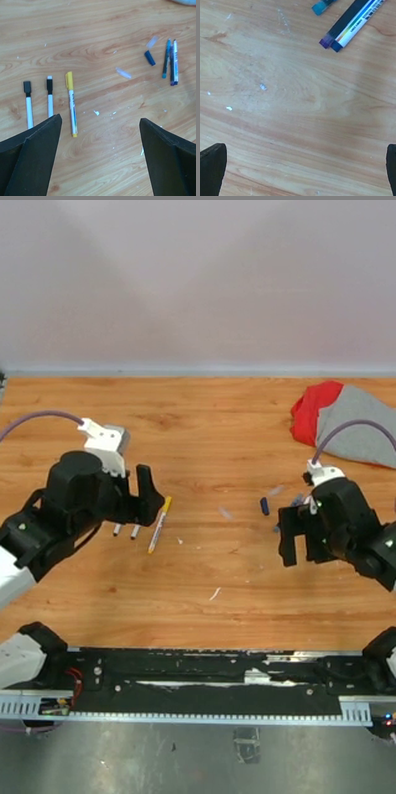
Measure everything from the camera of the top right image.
The camera sees the point at (254, 180) at a depth of 28.5 centimeters.
Of the two, the dark purple-tipped pen at (363, 3) and the point at (238, 125), the farther is the point at (238, 125).
Between the point at (327, 104) and the dark purple-tipped pen at (363, 3), the distance is 9.7 centimeters.
From the lens, the point at (327, 104) is about 26.2 centimeters away.
